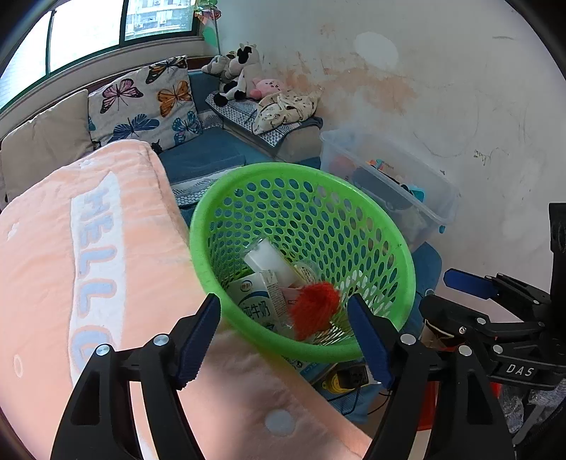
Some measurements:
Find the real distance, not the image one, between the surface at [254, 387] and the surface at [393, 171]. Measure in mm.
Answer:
823
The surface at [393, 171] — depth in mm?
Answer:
720
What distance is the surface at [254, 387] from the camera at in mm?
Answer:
135
